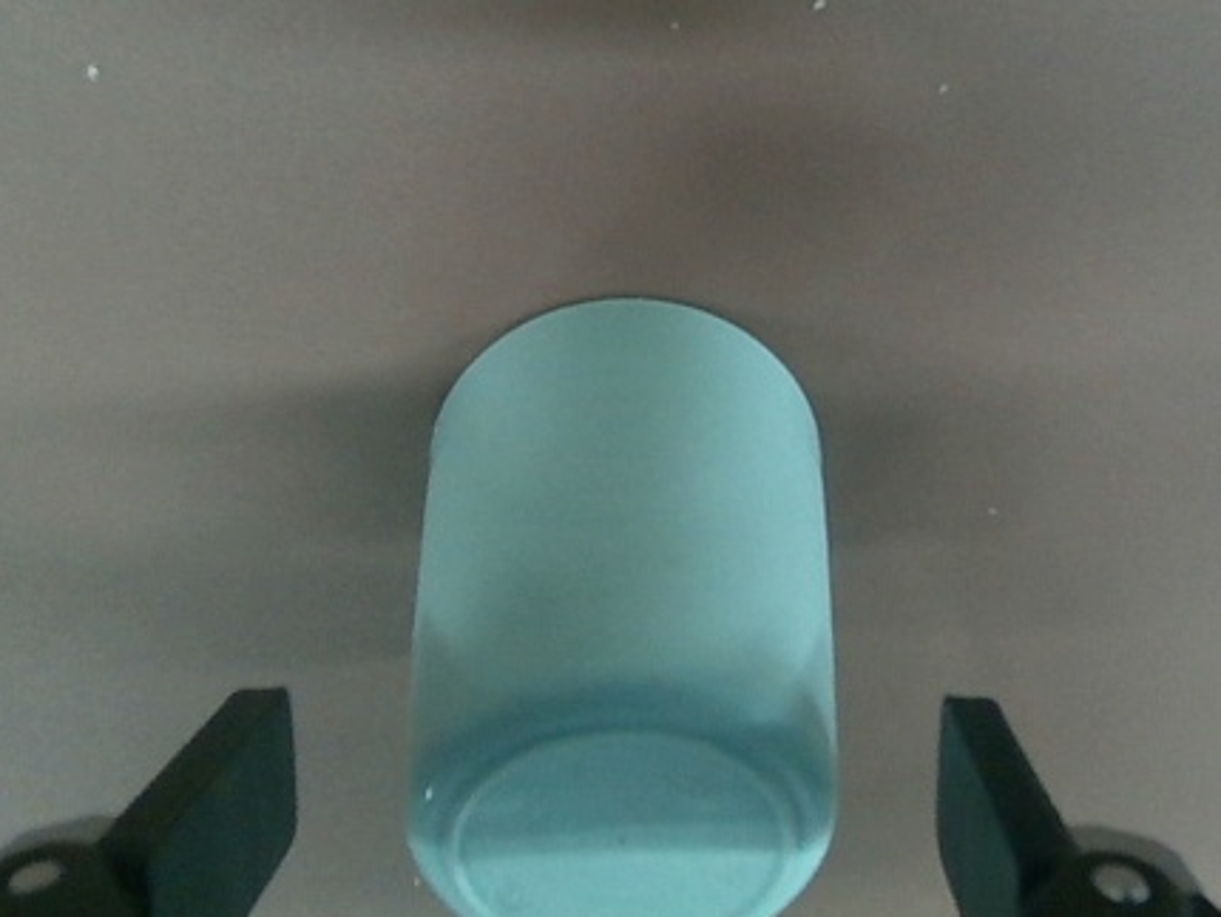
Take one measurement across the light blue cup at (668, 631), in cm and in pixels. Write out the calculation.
Real size ≈ 5.9 cm
Edges: (415, 631), (830, 631)
Apparent size = 830 − 415 = 415 px
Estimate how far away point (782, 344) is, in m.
0.201
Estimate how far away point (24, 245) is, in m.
0.187
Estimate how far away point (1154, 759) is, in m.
0.253
